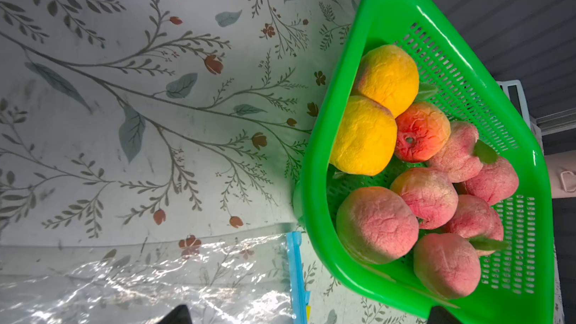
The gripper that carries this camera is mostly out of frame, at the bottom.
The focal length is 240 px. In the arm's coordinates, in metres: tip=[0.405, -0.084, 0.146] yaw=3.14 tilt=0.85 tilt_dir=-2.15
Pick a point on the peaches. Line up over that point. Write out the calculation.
Peaches: pixel (376, 224)
Going straight down, the gripper lands at: (233, 275)
Gap right in the image: about 0.101 m
Gap up in the image: about 0.039 m
Image right, in the arm's axes = (cos(yaw), sin(yaw)) = (cos(3.14), sin(3.14)) = (-1.000, 0.002)
Image up, in the arm's axes = (-sin(yaw), cos(yaw)) = (-0.002, -1.000)
Move = gap right * image right + gap up * image up = 0.101 * (-1.000, 0.002) + 0.039 * (-0.002, -1.000) = (-0.101, -0.039) m
Target = tip + move = (0.405, -0.084) + (-0.101, -0.039) = (0.304, -0.123) m
Length of the move = sqrt((-0.101)^2 + (-0.039)^2) = 0.108 m
Lined up before the move (within 0.02 m)? 0.108 >= 0.02, so no
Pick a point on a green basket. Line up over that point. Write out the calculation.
Green basket: pixel (312, 176)
Going straight down, the gripper lands at: (233, 275)
Gap right in the image: about 0.019 m
Gap up in the image: about 0.063 m
Image right, in the arm's axes = (cos(yaw), sin(yaw)) = (cos(3.14), sin(3.14)) = (-1.000, 0.002)
Image up, in the arm's axes = (-sin(yaw), cos(yaw)) = (-0.002, -1.000)
Move = gap right * image right + gap up * image up = 0.019 * (-1.000, 0.002) + 0.063 * (-0.002, -1.000) = (-0.019, -0.063) m
Target = tip + move = (0.405, -0.084) + (-0.019, -0.063) = (0.386, -0.147) m
Length of the move = sqrt((-0.019)^2 + (-0.063)^2) = 0.066 m
Lined up before the move (within 0.02 m)? 0.066 >= 0.02, so no
